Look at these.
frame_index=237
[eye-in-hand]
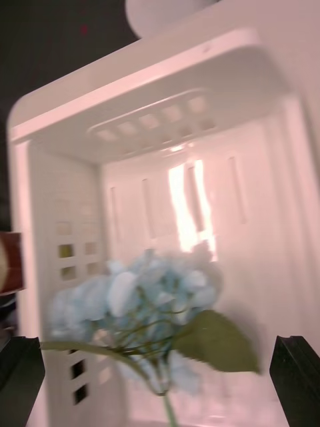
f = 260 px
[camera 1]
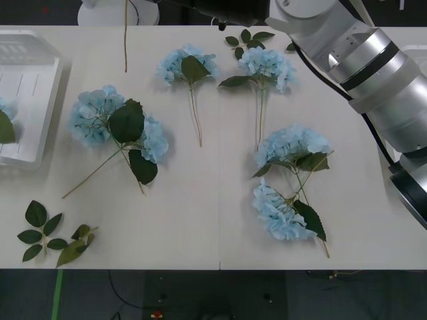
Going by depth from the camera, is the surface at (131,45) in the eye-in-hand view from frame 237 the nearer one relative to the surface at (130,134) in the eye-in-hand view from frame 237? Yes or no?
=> no
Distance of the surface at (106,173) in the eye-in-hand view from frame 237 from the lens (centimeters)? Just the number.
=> 35.3
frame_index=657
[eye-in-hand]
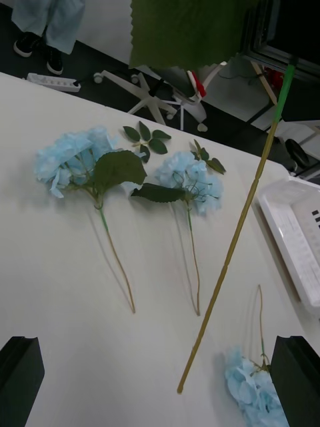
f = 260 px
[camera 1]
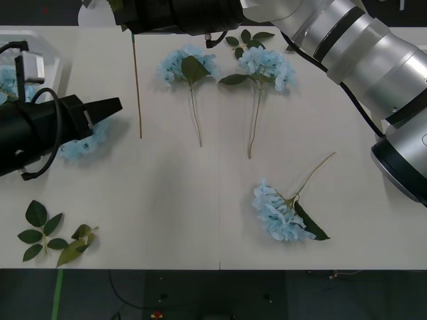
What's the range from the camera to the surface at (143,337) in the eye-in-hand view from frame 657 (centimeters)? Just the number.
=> 38.0
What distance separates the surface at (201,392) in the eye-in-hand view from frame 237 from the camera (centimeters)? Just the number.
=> 28.3
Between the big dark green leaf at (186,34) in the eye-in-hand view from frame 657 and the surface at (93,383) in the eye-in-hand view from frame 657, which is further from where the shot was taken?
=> surface at (93,383) in the eye-in-hand view from frame 657
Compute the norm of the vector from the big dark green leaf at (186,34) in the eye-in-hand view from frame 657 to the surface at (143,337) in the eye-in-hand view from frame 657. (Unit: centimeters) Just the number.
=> 36.7
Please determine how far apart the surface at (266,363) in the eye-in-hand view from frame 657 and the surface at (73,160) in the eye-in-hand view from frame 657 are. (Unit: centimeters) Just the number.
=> 52.1
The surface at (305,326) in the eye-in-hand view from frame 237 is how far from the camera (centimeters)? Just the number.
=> 24.9
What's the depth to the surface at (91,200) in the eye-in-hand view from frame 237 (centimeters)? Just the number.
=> 34.1
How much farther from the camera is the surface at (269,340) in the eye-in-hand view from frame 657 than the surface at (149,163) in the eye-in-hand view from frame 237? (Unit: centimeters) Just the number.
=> 22.4
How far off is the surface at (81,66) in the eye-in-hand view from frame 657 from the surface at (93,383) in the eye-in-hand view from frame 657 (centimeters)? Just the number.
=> 196.6
